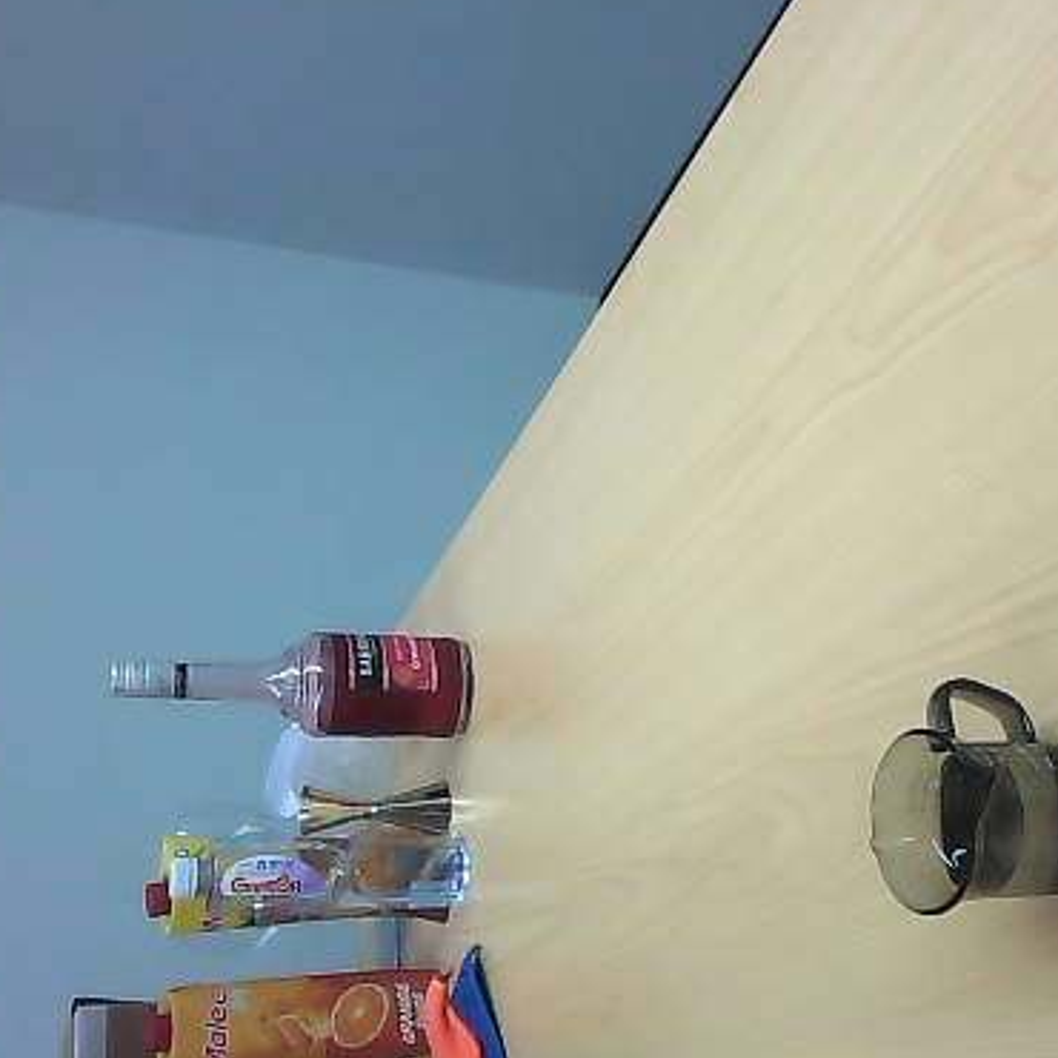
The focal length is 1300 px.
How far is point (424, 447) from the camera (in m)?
2.660
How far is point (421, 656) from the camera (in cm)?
113.1
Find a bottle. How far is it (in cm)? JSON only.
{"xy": [338, 681], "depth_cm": 110.2}
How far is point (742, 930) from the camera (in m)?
0.658
